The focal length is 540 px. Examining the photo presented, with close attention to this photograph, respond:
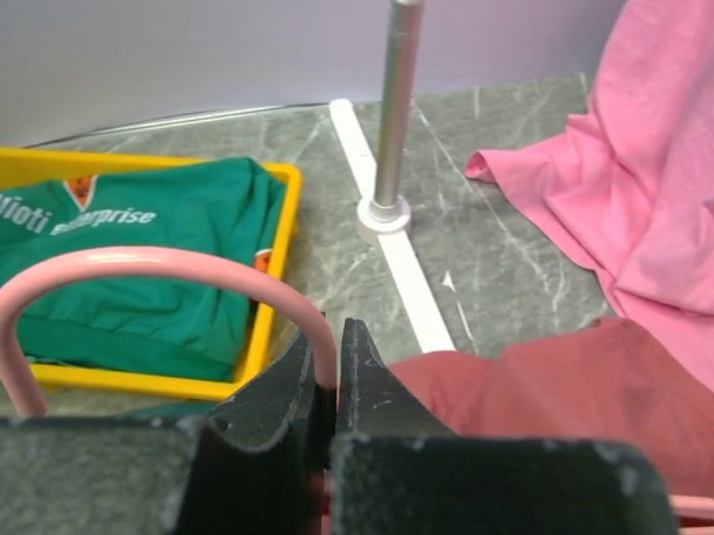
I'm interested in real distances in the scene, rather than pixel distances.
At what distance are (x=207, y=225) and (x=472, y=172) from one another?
0.986 ft

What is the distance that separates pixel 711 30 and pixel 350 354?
1.798 feet

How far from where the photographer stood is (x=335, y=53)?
0.656 m

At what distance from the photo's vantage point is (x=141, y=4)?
1.842 ft

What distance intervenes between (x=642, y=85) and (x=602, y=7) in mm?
148

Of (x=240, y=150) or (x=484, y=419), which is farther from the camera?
(x=240, y=150)

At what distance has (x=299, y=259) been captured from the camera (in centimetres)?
55.2

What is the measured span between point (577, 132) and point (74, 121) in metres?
0.615

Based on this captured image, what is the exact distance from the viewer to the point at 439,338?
47.8 centimetres

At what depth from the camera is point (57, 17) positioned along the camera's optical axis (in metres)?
0.553

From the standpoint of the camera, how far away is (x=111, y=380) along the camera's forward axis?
0.415m

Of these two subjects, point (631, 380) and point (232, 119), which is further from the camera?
point (232, 119)

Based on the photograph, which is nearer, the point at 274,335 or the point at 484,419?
the point at 484,419

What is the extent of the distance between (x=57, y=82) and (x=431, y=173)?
1.456ft

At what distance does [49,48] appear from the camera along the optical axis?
0.578 m

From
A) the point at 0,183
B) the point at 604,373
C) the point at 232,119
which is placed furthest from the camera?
the point at 232,119

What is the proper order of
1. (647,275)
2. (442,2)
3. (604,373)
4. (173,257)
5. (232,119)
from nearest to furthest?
(173,257) < (604,373) < (647,275) < (442,2) < (232,119)

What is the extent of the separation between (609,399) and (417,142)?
367mm

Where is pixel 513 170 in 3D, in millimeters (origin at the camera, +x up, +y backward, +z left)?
(106, -579, -170)

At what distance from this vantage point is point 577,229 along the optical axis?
0.549m

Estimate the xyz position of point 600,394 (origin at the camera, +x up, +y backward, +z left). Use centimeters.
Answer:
(-9.9, -41.3, -19.0)

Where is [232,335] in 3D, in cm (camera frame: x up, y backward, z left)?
(-5.8, -45.3, 10.6)

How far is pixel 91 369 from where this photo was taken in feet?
1.451
